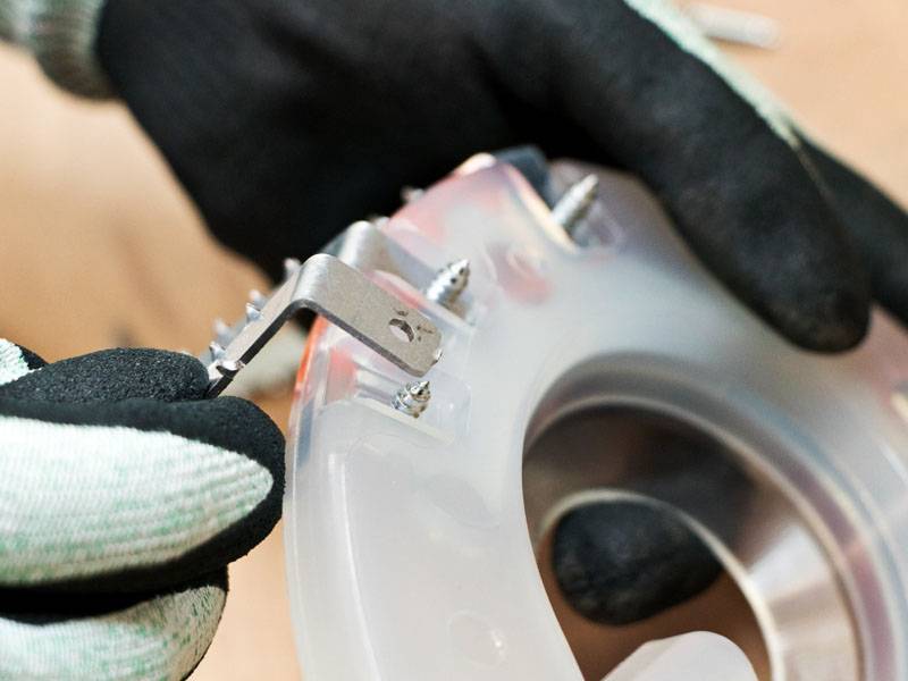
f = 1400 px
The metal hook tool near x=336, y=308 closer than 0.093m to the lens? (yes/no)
No.

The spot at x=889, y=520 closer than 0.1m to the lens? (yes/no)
No.

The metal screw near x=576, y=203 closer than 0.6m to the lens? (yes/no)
Yes.

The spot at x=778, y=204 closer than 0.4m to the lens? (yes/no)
Yes.

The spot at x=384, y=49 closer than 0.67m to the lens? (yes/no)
Yes.

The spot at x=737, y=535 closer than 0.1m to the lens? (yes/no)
No.

